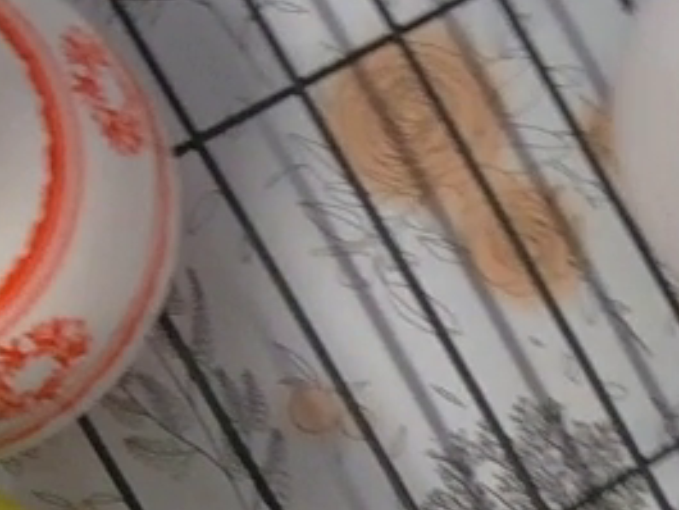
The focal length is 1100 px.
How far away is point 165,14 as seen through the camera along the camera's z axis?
0.28 metres

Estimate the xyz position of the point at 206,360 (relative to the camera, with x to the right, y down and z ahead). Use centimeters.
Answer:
(-3.2, 2.6, 27.0)

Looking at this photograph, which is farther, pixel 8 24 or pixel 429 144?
pixel 429 144

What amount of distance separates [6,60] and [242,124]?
8.1cm

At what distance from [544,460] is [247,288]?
0.279ft

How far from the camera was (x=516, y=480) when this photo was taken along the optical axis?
0.27 m

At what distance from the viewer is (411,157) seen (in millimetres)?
282

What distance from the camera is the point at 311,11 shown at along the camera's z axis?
0.29 meters

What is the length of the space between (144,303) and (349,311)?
59 mm

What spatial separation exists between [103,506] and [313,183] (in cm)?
9.3

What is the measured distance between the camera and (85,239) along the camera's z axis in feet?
0.70

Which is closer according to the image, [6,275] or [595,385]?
[6,275]

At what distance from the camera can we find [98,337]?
223 millimetres

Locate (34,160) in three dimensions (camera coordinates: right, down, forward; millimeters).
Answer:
(-54, -16, 206)

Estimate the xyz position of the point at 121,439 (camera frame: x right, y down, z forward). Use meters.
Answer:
(-0.052, 0.045, 0.265)

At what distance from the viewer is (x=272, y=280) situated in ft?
0.90

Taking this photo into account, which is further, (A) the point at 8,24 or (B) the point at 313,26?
(B) the point at 313,26

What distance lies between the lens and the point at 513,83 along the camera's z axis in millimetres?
287

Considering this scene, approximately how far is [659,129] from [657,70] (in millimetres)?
12

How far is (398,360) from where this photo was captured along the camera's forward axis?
27.2cm
